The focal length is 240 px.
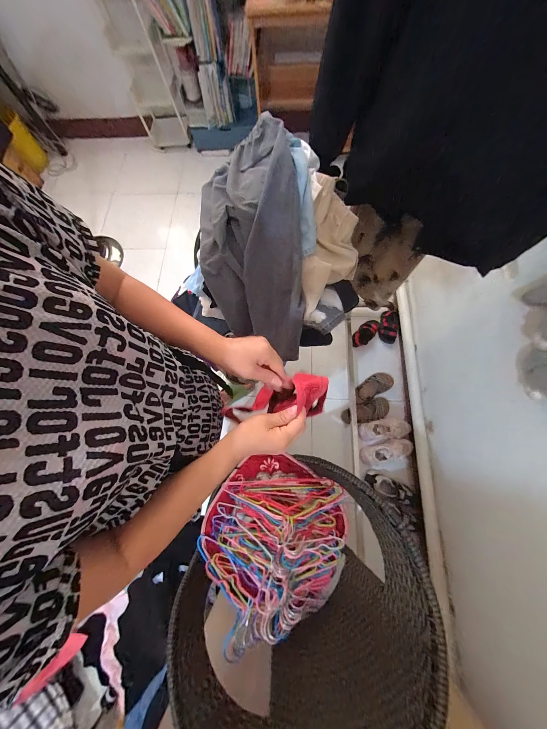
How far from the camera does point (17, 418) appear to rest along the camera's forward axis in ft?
0.56

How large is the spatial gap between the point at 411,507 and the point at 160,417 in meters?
1.23

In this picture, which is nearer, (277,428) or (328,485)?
(277,428)

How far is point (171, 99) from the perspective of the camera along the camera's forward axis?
1.62 meters

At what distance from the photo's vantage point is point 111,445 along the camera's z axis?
207mm

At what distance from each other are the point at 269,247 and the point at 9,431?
543mm

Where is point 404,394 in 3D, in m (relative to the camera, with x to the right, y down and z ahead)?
(0.690, 0.160, 1.267)

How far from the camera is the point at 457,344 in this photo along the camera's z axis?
1039 millimetres

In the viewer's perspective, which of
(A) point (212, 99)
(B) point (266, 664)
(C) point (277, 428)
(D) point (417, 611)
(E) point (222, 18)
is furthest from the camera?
(A) point (212, 99)

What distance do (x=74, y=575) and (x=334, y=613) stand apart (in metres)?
0.66

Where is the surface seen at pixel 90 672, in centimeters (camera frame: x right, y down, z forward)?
(-75.4, 126.8, 99.3)

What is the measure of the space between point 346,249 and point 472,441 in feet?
3.10

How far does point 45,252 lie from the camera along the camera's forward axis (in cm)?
21.5

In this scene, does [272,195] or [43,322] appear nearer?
[43,322]

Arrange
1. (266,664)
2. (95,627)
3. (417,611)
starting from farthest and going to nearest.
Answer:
1. (95,627)
2. (266,664)
3. (417,611)

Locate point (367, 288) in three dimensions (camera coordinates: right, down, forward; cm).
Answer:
(41.4, -33.7, 106.8)

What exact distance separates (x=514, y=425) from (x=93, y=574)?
4.094ft

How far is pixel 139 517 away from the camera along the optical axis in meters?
0.32

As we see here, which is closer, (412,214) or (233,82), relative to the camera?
(412,214)

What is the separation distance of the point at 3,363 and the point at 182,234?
2.07m

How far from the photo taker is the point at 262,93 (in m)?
1.54

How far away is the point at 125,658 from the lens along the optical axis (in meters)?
0.82

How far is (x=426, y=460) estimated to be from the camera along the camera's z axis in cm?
108.0
